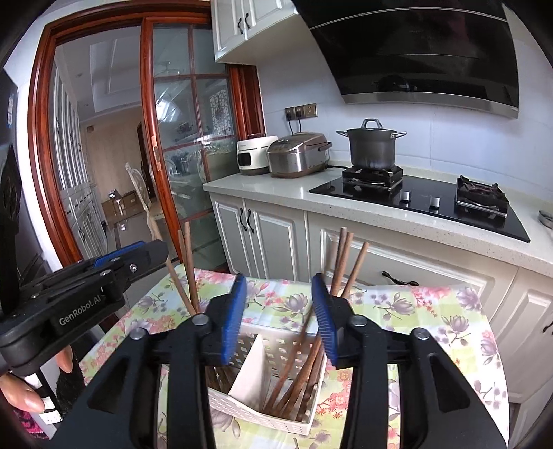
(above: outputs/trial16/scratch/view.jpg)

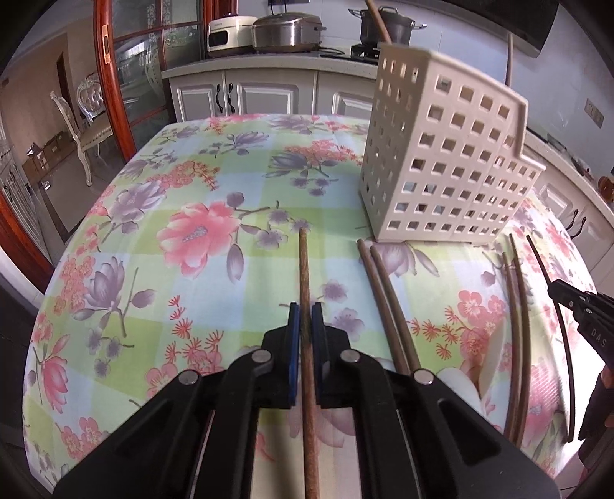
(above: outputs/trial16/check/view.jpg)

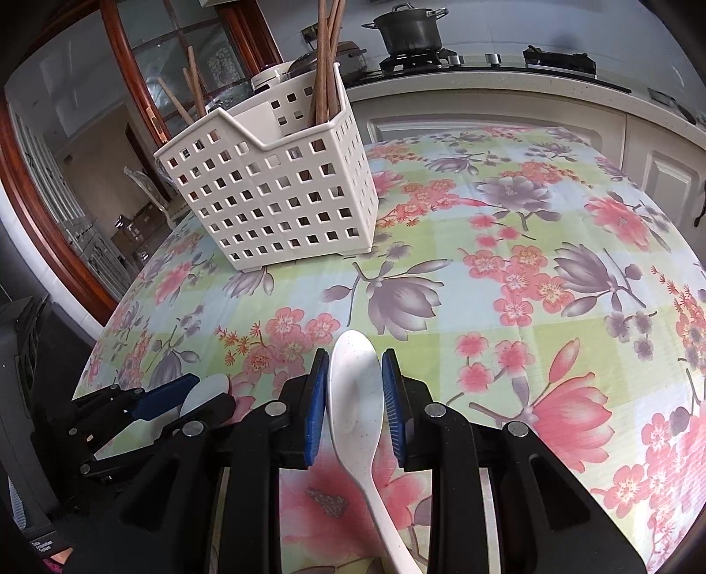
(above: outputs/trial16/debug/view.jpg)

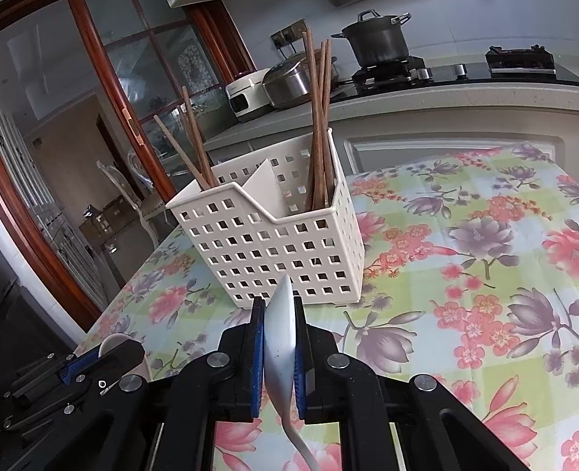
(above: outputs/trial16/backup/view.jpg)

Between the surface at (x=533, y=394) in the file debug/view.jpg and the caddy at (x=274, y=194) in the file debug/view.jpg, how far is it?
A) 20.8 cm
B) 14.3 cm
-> A
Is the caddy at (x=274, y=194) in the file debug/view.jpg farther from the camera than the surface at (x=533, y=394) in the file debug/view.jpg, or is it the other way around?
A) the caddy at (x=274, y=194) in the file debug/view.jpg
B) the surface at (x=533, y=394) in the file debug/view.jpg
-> A
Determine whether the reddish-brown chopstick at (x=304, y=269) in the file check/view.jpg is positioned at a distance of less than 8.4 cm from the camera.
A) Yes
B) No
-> B
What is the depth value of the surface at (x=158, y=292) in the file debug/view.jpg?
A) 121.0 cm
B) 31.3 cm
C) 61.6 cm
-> B
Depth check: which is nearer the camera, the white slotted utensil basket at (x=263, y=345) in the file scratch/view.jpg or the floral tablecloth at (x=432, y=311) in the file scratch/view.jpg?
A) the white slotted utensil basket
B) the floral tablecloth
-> A
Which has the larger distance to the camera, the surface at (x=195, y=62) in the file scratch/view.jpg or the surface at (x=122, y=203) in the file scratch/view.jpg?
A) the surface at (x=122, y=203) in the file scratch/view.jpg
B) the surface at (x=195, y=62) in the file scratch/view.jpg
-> A
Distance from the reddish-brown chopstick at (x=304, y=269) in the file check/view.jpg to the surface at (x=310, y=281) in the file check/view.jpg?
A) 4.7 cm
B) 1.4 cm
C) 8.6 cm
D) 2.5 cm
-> B
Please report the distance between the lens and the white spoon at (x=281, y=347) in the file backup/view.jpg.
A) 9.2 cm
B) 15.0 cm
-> A
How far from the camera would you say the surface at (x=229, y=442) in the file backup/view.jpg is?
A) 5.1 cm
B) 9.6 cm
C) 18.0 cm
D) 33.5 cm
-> C
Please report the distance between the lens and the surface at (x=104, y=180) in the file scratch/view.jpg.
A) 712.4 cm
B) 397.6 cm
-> B
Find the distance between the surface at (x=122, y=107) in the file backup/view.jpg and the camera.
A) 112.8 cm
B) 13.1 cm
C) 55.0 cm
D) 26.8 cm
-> A
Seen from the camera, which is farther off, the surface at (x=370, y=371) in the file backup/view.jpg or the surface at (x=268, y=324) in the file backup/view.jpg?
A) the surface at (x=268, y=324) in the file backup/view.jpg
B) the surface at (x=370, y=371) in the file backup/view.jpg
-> A
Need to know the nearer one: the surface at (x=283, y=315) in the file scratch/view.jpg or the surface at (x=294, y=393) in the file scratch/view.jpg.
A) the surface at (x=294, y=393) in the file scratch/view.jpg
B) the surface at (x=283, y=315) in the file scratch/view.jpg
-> A
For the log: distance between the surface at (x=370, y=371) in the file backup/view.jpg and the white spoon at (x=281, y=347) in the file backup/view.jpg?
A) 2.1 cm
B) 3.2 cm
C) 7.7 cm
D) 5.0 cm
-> B
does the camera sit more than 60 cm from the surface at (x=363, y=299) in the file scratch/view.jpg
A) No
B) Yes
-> A
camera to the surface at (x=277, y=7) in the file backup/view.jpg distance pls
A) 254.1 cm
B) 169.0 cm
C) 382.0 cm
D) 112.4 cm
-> D
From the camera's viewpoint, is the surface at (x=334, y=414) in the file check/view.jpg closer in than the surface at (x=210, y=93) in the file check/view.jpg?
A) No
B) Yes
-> B
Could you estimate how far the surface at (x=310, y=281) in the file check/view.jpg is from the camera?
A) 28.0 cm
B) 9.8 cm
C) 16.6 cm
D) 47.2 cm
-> C
